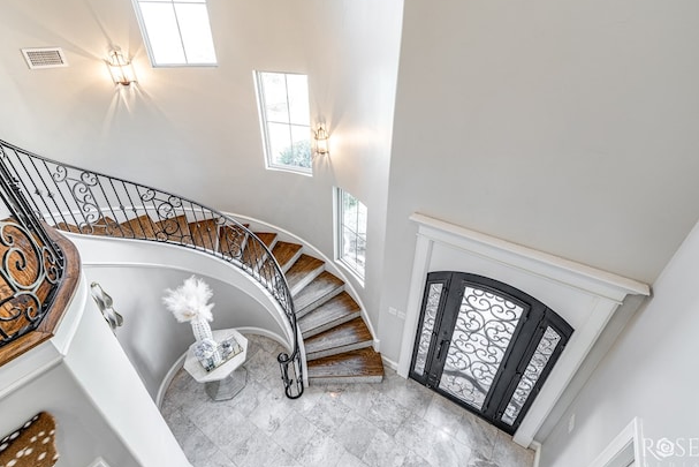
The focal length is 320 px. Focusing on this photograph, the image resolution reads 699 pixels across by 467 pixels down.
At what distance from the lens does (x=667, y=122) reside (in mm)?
1981

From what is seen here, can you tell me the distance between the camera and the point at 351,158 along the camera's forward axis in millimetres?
4333

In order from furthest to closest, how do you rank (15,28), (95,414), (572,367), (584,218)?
(15,28) > (572,367) > (584,218) > (95,414)

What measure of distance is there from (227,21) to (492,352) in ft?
17.9

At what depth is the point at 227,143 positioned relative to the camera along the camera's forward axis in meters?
5.36

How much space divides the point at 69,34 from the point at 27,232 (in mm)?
4501

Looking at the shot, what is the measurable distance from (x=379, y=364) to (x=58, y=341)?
13.2ft

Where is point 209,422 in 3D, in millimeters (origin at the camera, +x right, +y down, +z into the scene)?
(-1952, 2622, 4500)

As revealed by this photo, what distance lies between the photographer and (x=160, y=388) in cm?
497

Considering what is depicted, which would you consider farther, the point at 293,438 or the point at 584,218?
the point at 293,438

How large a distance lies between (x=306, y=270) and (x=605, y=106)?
15.4 feet

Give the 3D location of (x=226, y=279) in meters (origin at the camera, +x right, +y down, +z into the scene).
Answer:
(-1.96, 0.73, 5.11)

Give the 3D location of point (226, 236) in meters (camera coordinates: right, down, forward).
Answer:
(-2.05, 0.05, 5.34)

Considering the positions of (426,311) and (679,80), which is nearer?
(679,80)

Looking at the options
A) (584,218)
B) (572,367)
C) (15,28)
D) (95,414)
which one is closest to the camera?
(95,414)

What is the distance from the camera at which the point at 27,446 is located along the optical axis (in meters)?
1.43

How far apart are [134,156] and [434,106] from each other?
501 centimetres

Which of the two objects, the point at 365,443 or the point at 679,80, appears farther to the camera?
the point at 365,443

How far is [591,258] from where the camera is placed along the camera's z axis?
8.55 feet

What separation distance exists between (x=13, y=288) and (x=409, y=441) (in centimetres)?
426

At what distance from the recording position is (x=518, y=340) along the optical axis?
11.1 feet

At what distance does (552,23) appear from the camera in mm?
2048

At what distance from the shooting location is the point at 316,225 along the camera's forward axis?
18.4 feet
